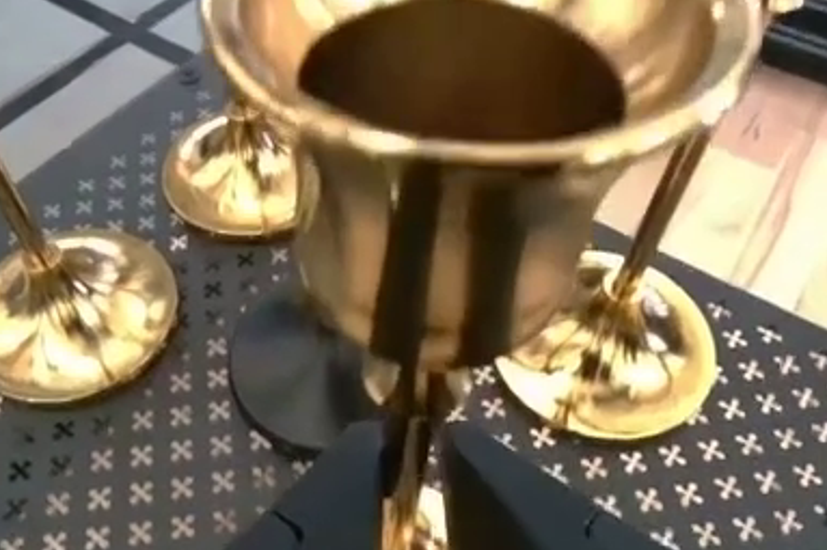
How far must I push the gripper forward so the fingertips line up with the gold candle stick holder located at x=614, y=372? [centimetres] 9.7 cm.
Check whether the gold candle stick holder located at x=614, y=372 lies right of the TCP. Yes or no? yes
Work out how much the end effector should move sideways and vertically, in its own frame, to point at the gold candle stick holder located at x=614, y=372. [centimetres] Right 6.8 cm and down 2.6 cm.
